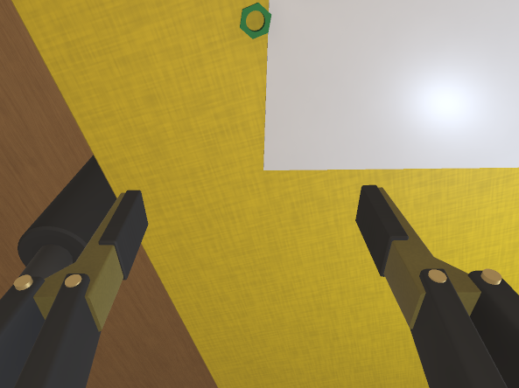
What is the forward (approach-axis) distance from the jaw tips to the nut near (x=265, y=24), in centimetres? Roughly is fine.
21 centimetres
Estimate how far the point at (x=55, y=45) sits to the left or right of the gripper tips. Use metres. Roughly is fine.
0.18 metres left
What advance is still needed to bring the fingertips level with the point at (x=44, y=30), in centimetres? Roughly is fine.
21 centimetres
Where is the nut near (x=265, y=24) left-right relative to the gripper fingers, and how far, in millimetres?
15 millimetres right
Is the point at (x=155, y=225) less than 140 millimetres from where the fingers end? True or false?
false
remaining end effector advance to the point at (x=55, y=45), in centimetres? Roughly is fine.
21 centimetres
